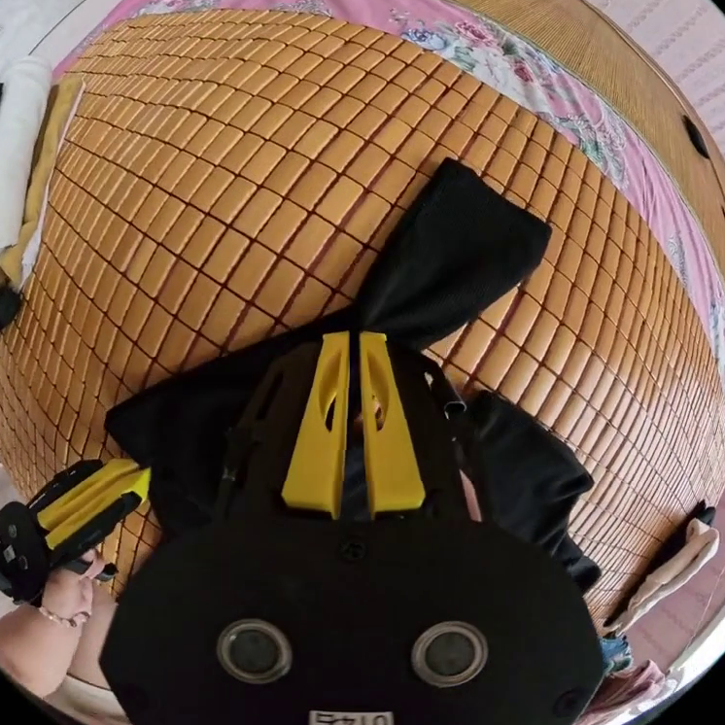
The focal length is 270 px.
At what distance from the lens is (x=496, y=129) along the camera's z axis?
0.593ft

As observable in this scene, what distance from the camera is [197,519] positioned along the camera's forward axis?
0.191m

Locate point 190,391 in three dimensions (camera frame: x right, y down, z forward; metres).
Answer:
(-0.127, 0.024, 0.180)

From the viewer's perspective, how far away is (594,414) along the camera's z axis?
208mm

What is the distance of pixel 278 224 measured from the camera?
7.00 inches

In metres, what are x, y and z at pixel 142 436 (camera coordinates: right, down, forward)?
(-0.181, 0.067, 0.180)

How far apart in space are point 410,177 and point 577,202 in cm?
17.9

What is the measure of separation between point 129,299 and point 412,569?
0.845 feet

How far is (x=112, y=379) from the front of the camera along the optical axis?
179 millimetres

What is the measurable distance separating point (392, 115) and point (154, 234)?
230 millimetres

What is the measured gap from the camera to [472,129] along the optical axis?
0.180 metres

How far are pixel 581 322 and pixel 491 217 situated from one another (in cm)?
12.7

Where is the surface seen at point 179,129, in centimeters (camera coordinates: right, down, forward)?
(-17.4, -21.3, 15.9)

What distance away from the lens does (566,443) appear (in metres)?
0.208

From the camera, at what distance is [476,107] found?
177 millimetres

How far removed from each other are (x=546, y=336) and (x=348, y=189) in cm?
19.9

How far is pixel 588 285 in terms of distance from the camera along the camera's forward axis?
0.197 meters

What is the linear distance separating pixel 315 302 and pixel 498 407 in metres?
0.153
